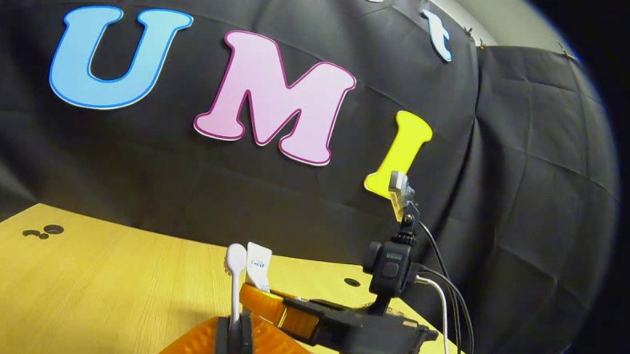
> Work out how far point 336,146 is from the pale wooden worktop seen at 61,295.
71 cm.
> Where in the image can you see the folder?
Can't see any folder.
